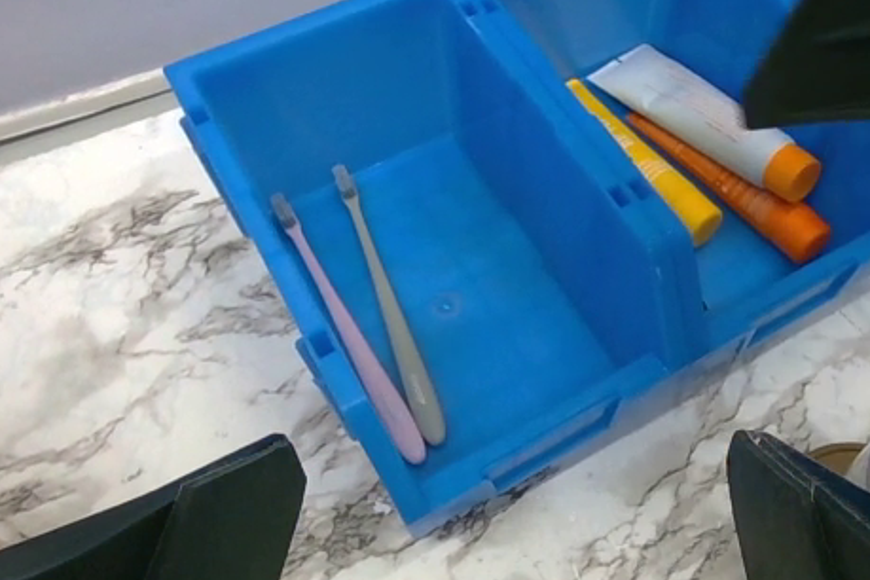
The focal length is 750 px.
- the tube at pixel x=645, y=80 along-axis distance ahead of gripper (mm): 360
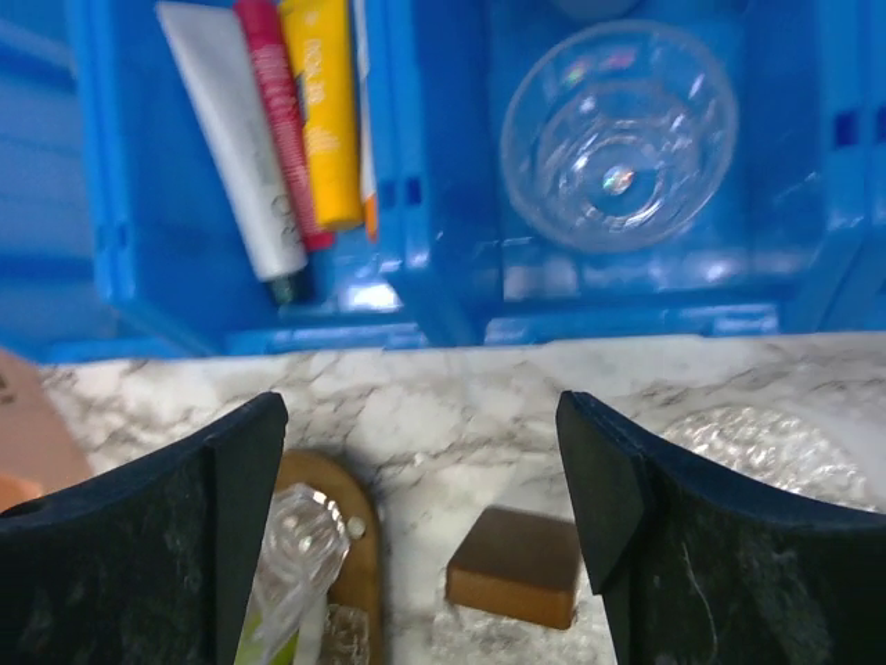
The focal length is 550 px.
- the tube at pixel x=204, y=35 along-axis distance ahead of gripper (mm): 234
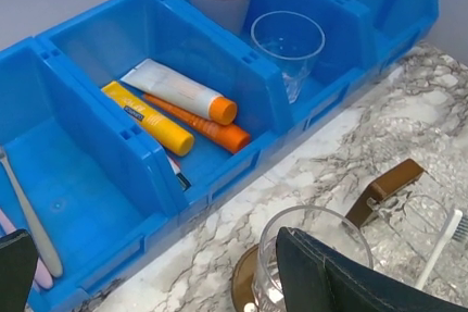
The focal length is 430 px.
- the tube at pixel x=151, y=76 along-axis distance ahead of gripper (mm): 366
